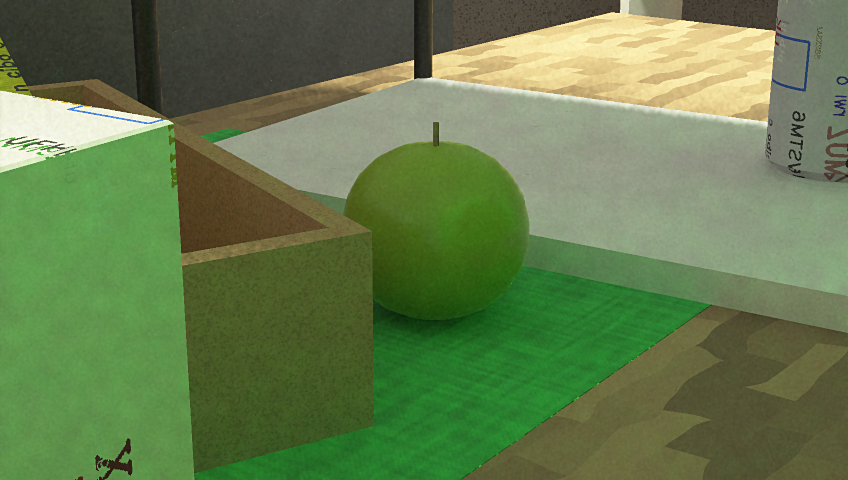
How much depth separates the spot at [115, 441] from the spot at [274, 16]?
103.5 cm

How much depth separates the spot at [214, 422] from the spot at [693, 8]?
389.9 cm

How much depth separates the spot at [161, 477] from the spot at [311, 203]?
19.7 cm

